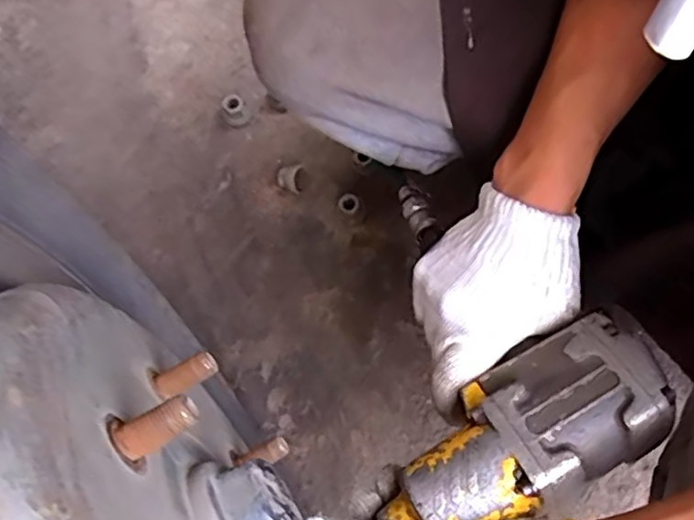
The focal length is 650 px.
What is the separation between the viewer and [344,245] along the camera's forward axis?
0.716 meters

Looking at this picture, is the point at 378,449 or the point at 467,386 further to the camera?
the point at 378,449

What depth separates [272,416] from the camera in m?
0.671

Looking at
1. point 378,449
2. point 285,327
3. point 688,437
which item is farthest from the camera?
point 285,327

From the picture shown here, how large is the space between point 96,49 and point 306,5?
21.19 inches

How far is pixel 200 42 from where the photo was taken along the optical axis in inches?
33.33

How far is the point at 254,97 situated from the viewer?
0.806 metres

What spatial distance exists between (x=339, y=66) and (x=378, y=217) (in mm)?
305

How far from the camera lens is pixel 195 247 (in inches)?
29.58

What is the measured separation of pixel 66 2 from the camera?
0.893 m

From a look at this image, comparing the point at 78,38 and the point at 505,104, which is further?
the point at 78,38

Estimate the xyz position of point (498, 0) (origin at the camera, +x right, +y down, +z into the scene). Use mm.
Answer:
(94, -155, 401)

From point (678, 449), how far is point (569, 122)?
8.47 inches

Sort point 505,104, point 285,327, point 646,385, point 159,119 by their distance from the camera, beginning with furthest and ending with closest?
point 159,119
point 285,327
point 505,104
point 646,385

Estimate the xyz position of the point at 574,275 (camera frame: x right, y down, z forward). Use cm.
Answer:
(14.1, 1.0, 38.3)

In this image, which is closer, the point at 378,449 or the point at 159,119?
the point at 378,449

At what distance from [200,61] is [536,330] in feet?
1.984

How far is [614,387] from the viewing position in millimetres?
329

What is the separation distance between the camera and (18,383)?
215 millimetres

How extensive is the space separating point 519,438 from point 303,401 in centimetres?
36.9

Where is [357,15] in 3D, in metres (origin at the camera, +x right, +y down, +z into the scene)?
(0.010, -0.142, 0.405)

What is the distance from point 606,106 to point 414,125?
0.455ft

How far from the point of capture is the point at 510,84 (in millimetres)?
417
